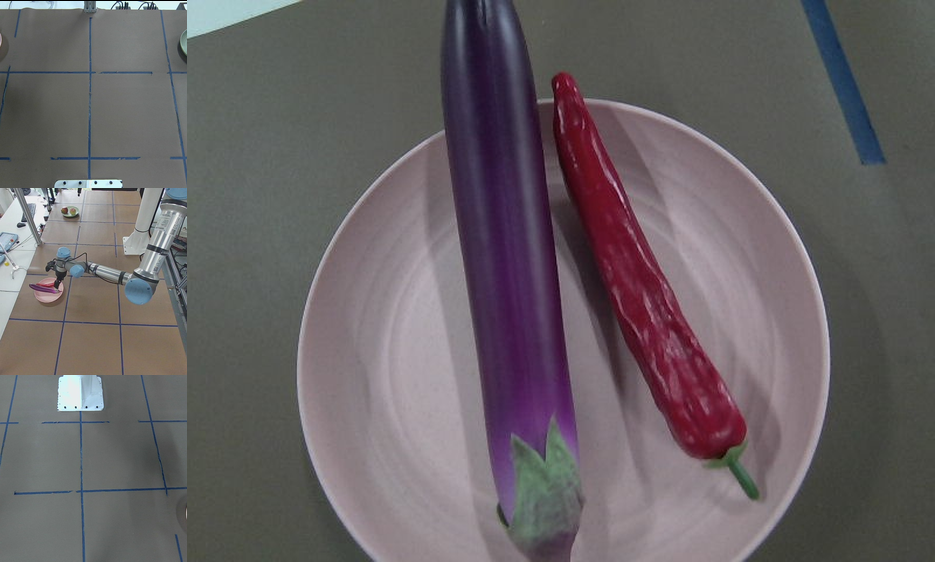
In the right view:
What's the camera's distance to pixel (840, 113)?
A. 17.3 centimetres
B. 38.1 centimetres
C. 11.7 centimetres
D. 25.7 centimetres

D. 25.7 centimetres

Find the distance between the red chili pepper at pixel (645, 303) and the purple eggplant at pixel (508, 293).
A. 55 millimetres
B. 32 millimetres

A. 55 millimetres

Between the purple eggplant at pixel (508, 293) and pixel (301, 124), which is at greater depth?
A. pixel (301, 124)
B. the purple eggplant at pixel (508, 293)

A. pixel (301, 124)

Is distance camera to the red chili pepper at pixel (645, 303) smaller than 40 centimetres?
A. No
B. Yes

B. Yes

